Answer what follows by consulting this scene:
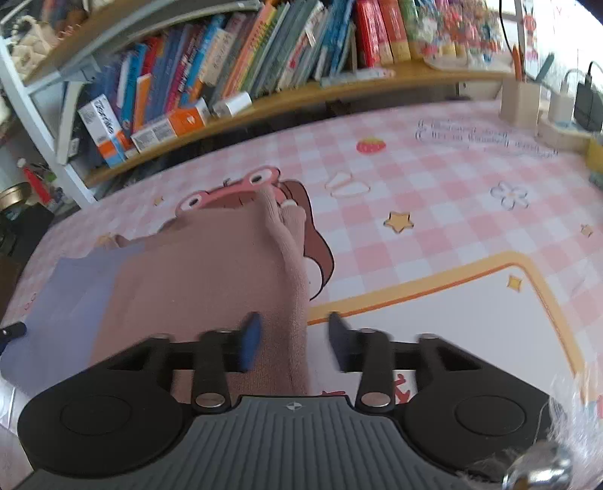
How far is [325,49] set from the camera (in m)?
0.393

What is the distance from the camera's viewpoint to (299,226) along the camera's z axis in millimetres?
242

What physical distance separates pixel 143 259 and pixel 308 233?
16.3 centimetres

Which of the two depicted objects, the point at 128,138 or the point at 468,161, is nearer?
the point at 468,161

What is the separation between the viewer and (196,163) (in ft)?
1.401

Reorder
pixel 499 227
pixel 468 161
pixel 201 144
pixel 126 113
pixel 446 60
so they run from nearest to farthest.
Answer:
1. pixel 499 227
2. pixel 468 161
3. pixel 446 60
4. pixel 126 113
5. pixel 201 144

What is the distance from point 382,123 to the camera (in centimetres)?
35.5

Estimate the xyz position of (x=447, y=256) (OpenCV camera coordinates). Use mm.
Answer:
(119, 4, 191)

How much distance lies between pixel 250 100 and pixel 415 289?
409 millimetres

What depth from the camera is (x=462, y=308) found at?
0.162m

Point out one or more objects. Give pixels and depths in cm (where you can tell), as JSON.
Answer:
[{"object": "charger", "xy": [588, 102]}, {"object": "yellow-bordered white panel", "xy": [452, 324], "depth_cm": 15.7}, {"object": "raised pink fold ridge", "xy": [286, 241]}, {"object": "beige pen holder", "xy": [520, 100]}, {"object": "wooden bookshelf", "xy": [339, 91], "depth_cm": 38.8}]

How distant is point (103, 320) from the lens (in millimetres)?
200

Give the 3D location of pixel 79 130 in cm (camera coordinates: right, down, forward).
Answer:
(-42.0, -23.8, 40.3)

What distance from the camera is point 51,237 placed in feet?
1.542

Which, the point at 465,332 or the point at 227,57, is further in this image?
the point at 227,57

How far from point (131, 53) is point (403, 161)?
0.496m

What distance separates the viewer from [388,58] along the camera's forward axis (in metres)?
0.424

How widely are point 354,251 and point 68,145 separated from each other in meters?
0.539
